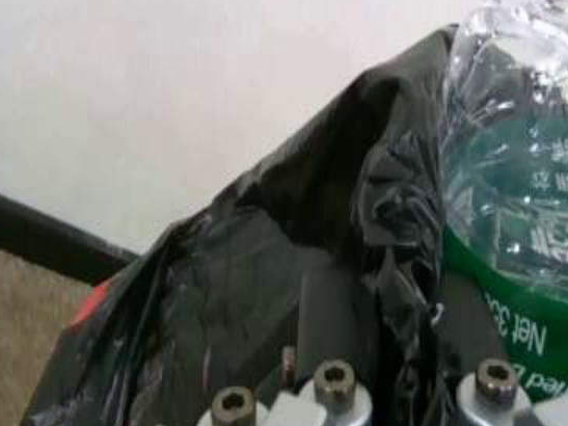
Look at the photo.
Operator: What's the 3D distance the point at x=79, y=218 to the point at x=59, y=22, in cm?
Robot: 16.8 cm
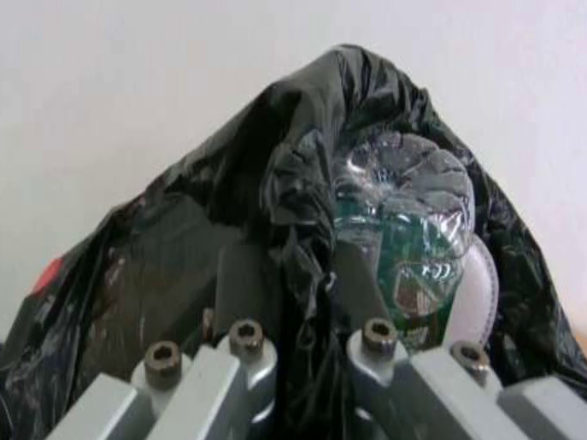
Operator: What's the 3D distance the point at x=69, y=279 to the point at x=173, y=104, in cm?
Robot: 25.5 cm
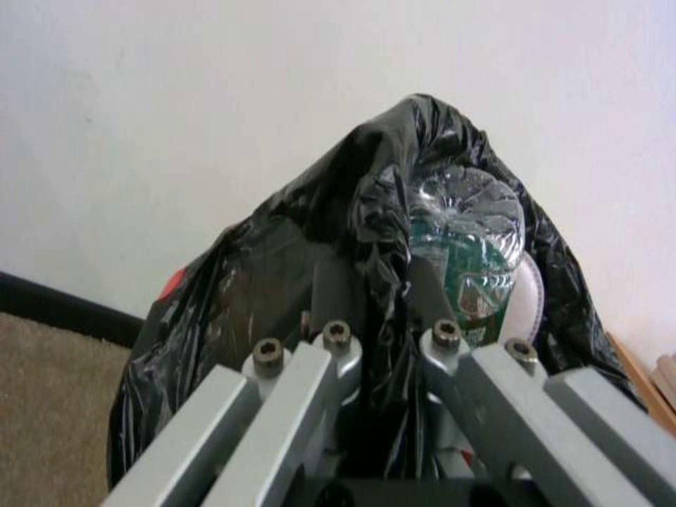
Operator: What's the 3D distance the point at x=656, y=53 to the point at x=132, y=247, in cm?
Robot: 68.3 cm
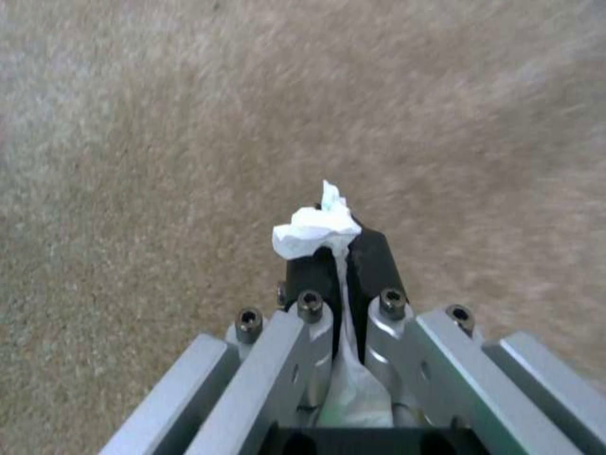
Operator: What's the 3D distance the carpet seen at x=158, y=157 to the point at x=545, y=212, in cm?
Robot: 25.3 cm
